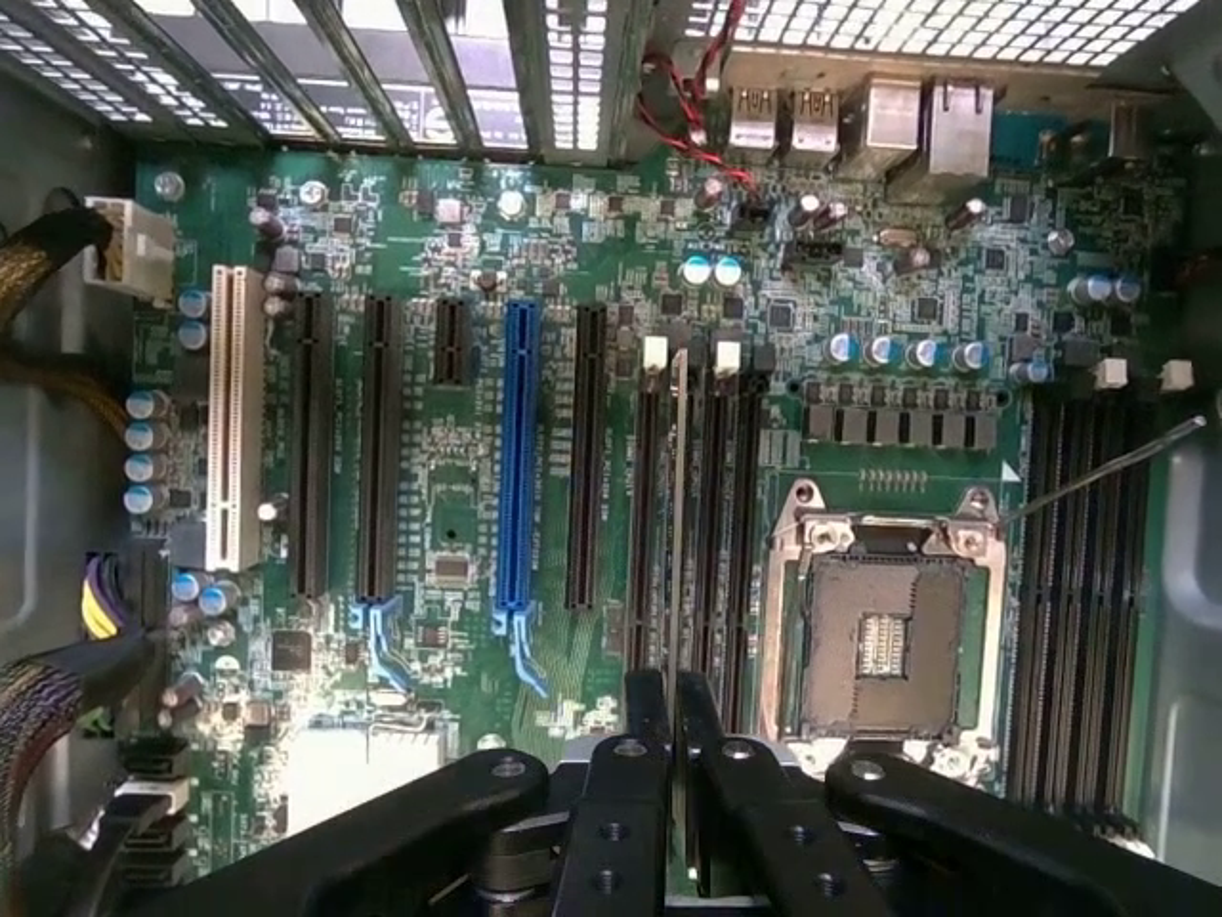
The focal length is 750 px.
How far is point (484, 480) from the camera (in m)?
0.229
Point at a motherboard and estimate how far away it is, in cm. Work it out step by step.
Location: (499, 438)
Endpoints: (132, 512), (1027, 477)
Apparent size = √((1027 - 132)² + (512 - 477)²) = 896 px
Actual size ≈ 27.0 cm
Distance = focal length · actual size / apparent size = 750 · 27.0 / 896 = 22.6 cm
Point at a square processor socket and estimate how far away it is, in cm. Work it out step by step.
Location: (884, 619)
Endpoints: (876, 737), (889, 557)
Apparent size = √((889 - 876)² + (737 - 557)²) = 180 px
Actual size ≈ 5.7 cm
Distance = focal length · actual size / apparent size = 750 · 5.7 / 180 = 23.8 cm
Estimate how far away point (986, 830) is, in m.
0.087
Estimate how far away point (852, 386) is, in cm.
23.1
